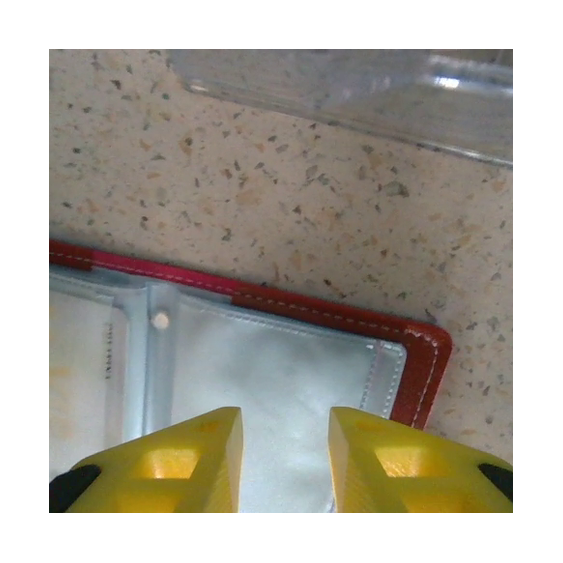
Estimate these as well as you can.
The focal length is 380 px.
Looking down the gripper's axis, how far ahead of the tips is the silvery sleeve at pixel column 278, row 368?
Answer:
Around 0.015 meters.
